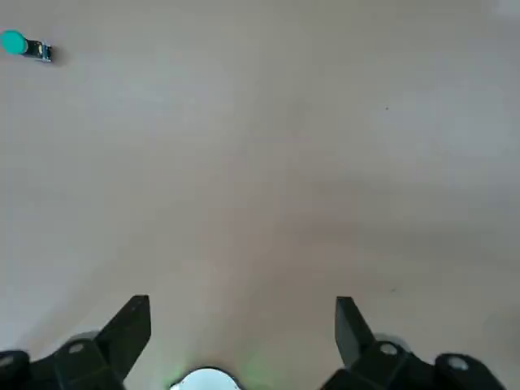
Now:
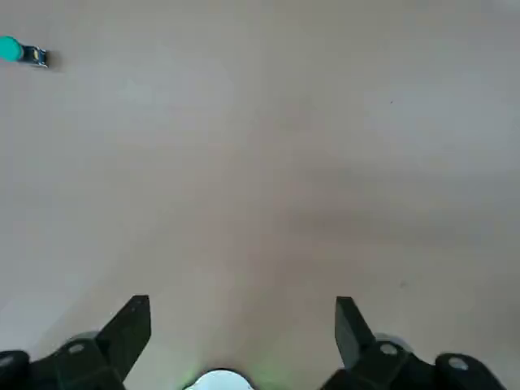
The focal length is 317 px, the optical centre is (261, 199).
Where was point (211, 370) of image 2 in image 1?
[198, 369]
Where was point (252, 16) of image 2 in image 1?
[251, 20]
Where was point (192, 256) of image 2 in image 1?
[184, 253]
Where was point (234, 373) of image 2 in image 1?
[221, 372]
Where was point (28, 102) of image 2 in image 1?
[30, 96]
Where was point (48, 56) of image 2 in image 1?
[52, 51]
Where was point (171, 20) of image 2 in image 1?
[172, 21]
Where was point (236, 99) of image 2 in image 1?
[233, 100]
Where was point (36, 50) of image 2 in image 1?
[41, 45]
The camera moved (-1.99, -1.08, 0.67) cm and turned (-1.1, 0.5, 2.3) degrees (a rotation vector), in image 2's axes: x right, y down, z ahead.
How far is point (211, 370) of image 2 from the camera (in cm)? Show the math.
Same point in image 1: (198, 369)
Lens distortion: small
Corrected for the turn = (198, 369) rotated by (1.1, -0.5, -2.3) degrees = (202, 364)
Shift in x = 202 - 211 = -9 px, too small to triangulate
Depth ≈ 74.5 cm
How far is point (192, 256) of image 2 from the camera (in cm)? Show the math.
Same point in image 1: (184, 253)
Lens distortion: small
Corrected for the turn = (184, 253) rotated by (1.1, -0.5, -2.3) degrees = (183, 250)
Shift in x = 183 - 192 = -9 px, too small to triangulate
Depth ≈ 68.0 cm
